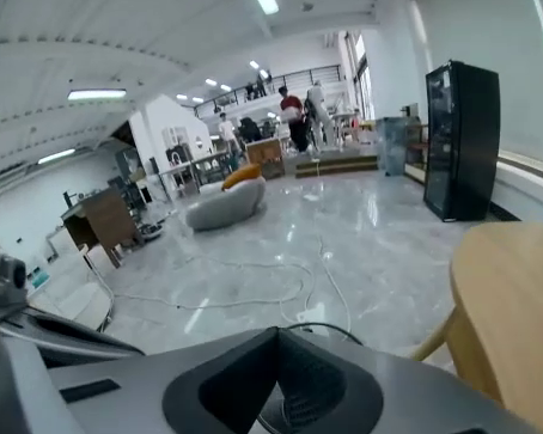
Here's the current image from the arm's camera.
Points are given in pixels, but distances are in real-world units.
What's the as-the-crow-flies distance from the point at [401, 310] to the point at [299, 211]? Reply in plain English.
approx 1.24 m
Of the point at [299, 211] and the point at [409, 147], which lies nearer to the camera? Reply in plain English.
the point at [299, 211]
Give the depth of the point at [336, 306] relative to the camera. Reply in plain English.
Close to 0.64 m.
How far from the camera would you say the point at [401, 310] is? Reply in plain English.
Roughly 0.53 m from the viewpoint.
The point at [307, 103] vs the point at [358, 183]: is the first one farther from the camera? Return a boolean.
true
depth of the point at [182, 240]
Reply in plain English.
Estimated at 1.68 m.
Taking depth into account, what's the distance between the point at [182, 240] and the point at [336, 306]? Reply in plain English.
Straight line: 1.55 m.
